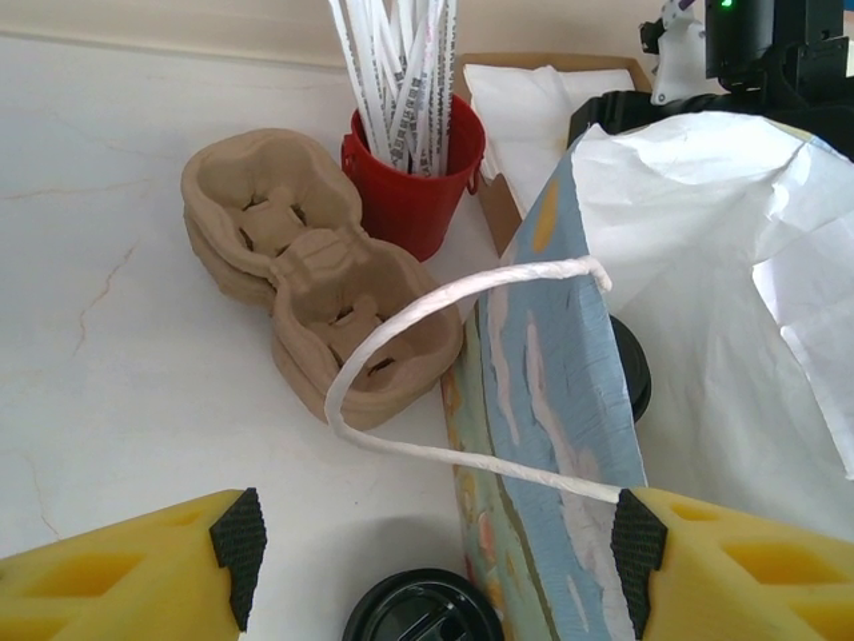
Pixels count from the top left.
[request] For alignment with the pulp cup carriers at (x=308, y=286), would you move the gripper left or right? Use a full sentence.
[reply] For alignment with the pulp cup carriers at (x=308, y=286), the direction of travel is left.
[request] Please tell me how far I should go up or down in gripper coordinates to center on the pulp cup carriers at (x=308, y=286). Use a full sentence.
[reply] The gripper's vertical error to the pulp cup carriers at (x=308, y=286), expressed in its own frame, is 2.1 inches down.
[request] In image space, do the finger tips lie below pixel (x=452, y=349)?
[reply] Yes.
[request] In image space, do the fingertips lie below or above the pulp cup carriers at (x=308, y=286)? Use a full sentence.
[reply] In the frame, the fingertips are below the pulp cup carriers at (x=308, y=286).
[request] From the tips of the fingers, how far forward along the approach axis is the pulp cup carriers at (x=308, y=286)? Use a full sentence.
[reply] Moving straight along its axis, the tool tip reaches the level of the pulp cup carriers at (x=308, y=286) after 9.4 inches.
